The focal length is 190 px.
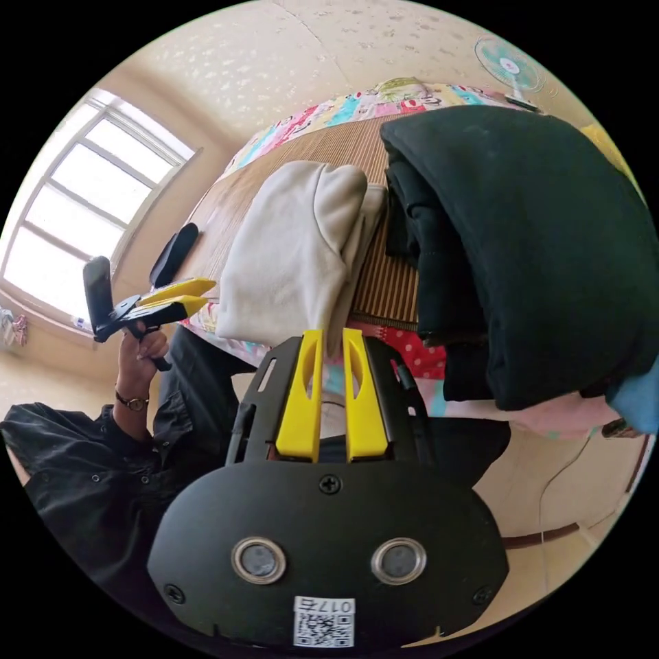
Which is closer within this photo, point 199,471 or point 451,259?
point 451,259

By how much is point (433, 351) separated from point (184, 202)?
2471 millimetres

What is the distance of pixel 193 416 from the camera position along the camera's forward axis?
472mm

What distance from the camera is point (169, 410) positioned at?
461 mm

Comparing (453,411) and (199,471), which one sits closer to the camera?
(453,411)

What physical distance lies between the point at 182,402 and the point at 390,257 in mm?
706

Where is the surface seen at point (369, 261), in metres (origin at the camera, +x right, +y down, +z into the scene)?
(0.075, -0.135, 0.333)

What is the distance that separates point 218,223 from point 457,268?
993mm

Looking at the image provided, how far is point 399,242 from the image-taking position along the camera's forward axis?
289 mm

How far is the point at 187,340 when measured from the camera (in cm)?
62.3

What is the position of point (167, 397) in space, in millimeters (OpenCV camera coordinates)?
(-552, 213, 500)

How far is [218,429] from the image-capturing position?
1.566ft

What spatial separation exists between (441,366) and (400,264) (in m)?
0.182

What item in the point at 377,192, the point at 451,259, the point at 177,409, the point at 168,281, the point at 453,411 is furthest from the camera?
the point at 168,281

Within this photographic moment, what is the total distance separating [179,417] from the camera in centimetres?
45.4

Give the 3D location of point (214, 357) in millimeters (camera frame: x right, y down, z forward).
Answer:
(-424, 83, 636)

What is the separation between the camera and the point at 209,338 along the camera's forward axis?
0.587 metres

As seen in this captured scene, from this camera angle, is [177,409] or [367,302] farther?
[177,409]

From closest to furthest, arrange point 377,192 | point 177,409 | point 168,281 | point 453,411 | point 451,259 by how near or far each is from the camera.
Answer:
point 451,259
point 453,411
point 377,192
point 177,409
point 168,281

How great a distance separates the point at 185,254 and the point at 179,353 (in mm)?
612

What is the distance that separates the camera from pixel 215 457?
16.73 inches

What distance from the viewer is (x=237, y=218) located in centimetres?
64.3

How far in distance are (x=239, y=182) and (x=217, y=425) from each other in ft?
4.008
